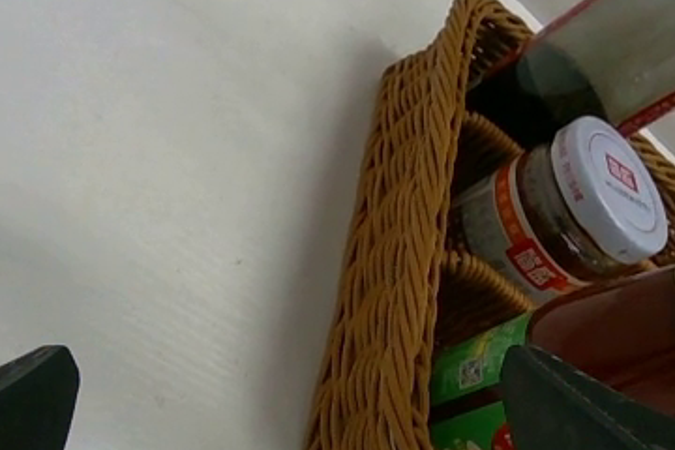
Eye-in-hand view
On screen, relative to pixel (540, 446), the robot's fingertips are higher.
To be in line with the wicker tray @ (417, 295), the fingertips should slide 42 millimetres to the right.
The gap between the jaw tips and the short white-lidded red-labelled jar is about 168 millimetres.
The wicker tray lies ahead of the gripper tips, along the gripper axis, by 76 millimetres.
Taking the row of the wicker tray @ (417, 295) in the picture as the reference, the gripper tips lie below it.
